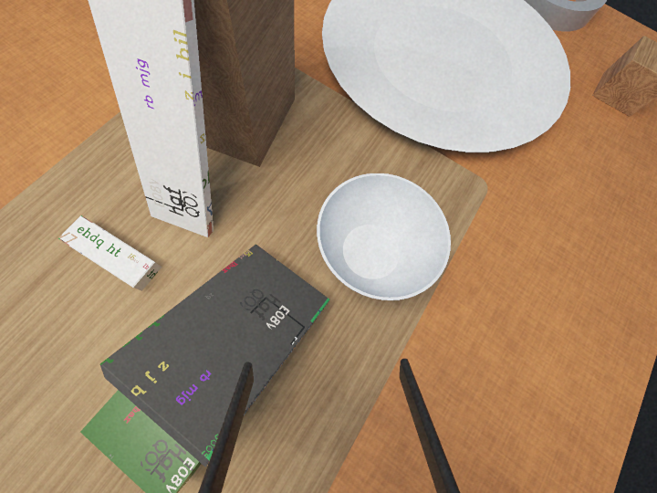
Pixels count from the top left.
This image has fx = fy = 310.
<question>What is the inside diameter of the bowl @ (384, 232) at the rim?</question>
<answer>9.1 centimetres</answer>
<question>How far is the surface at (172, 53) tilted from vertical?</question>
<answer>22 degrees</answer>
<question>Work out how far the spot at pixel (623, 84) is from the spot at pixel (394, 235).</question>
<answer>30.4 centimetres</answer>
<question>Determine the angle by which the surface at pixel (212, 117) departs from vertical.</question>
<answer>0 degrees</answer>
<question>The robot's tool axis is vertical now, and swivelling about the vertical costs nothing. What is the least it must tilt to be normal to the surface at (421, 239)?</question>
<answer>60 degrees</answer>
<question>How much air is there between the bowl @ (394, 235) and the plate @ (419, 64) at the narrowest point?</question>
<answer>6.9 centimetres</answer>
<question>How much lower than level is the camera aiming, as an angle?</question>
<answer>70 degrees</answer>
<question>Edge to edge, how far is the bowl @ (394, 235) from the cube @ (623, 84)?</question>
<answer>27.6 centimetres</answer>
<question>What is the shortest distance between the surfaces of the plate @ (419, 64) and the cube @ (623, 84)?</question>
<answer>3.9 centimetres</answer>
